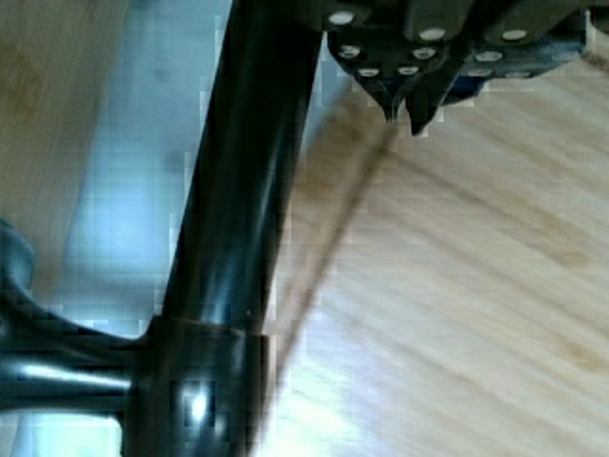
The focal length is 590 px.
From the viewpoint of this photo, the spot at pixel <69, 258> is 18.7 cm away.
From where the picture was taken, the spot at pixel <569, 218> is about 20.8 cm away.
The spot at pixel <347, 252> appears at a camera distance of 19.5 cm.
